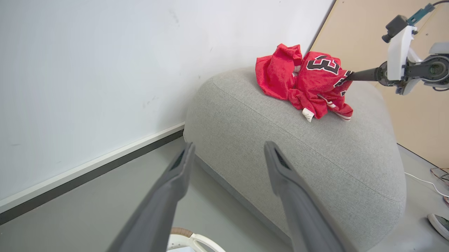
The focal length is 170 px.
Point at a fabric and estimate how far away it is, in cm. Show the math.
Pixel: (298, 79)
Edge pixels: (255, 68), (344, 95)
Apparent size = sqrt((344 - 255)^2 + (95 - 68)^2) = 93 px
Physical size: about 21.9 cm
Distance = focal length * physical size / apparent size = 170 * 21.9 / 93 = 40.0 cm
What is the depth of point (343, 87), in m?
0.377
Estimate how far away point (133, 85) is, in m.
0.431
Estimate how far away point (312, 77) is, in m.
0.382
